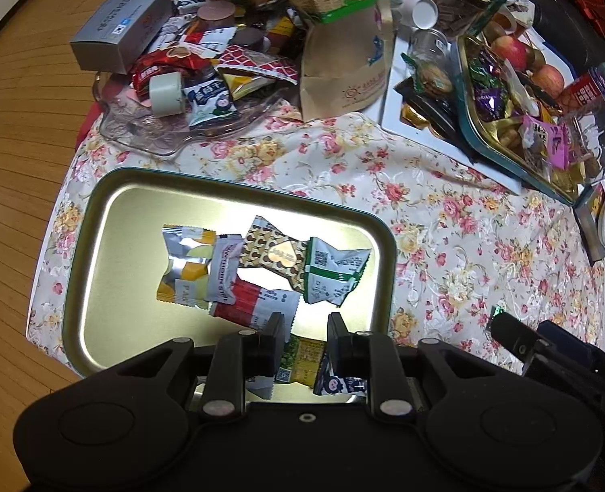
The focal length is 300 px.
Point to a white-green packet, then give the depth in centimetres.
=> (334, 275), 26.5 cm
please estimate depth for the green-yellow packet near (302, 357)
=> It's about 26.8 cm away.
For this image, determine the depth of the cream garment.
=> No cream garment in view, so I can't say.
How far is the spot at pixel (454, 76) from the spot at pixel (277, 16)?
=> Close to 25.6 cm.
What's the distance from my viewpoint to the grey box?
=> 21.9 cm.
